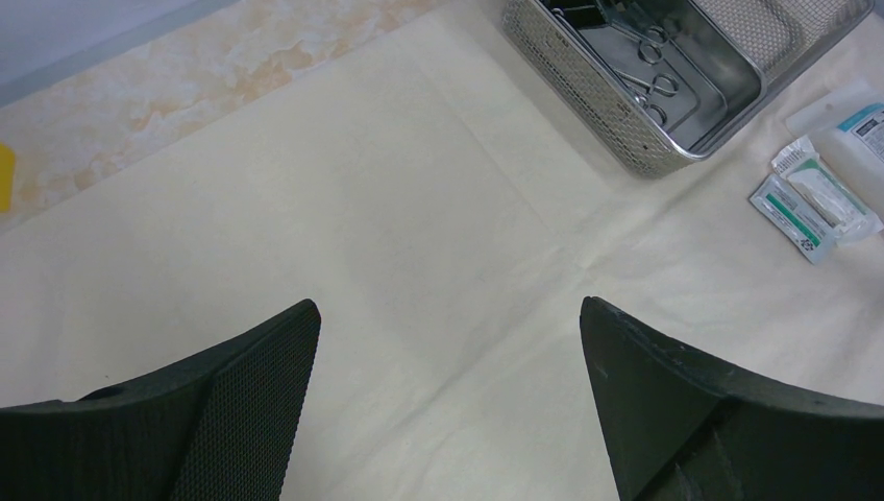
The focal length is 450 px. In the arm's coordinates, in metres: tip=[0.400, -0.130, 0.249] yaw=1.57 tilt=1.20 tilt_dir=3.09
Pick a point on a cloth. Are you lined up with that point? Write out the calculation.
Cloth: pixel (407, 193)
Going straight down, the gripper lands at: (410, 365)
Gap right in the picture ~ -0.008 m
Gap up in the picture ~ 0.147 m
Picture right, in the arm's axes = (cos(yaw), sin(yaw)) = (cos(1.57), sin(1.57)) = (0.001, 1.000)
Picture up, in the arm's axes = (-sin(yaw), cos(yaw)) = (-1.000, 0.001)
Move = gap right * picture right + gap up * picture up = -0.008 * (0.001, 1.000) + 0.147 * (-1.000, 0.001) = (-0.147, -0.008) m
New position = tip + move = (0.400, -0.130) + (-0.147, -0.008) = (0.253, -0.138) m
Length of the move = sqrt((-0.147)**2 + (-0.008)**2) = 0.147 m
Lined up (within 0.02 m)? 0.147 >= 0.02, so no
